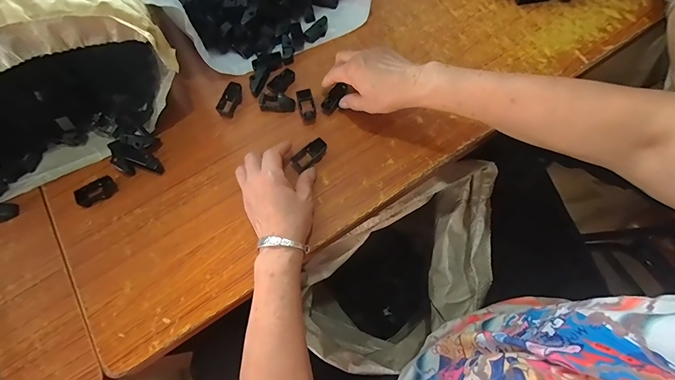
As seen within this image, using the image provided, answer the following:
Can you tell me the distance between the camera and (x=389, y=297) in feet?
2.926

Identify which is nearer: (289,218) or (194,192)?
(289,218)

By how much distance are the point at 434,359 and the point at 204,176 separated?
0.379 meters

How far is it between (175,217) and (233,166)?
3.96 inches

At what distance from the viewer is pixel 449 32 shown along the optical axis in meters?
0.532

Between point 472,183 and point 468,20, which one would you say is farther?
point 472,183

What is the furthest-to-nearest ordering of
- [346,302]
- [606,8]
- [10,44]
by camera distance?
[346,302] → [606,8] → [10,44]

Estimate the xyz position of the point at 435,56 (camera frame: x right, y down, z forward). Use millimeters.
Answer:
(151, -206, 527)

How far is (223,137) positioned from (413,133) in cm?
27.2

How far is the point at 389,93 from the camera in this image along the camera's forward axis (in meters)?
0.405

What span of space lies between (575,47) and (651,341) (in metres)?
0.451

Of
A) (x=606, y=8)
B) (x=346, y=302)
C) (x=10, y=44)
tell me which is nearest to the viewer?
(x=10, y=44)

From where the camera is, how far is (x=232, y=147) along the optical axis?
1.618 ft

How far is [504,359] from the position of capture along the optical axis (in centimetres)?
27.1

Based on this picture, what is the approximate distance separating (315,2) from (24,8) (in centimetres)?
37.7

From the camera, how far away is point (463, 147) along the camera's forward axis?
0.464 metres

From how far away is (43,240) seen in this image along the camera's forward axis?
1.474 feet

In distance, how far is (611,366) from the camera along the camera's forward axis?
20.8 cm

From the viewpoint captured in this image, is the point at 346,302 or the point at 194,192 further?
the point at 346,302

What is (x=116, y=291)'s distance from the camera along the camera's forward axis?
0.421 metres

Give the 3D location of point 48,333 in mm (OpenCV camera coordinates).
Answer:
(-346, 172, 409)

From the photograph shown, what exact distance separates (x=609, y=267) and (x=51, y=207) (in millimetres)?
1050

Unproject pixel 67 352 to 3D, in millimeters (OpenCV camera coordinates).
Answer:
(-314, 188, 398)
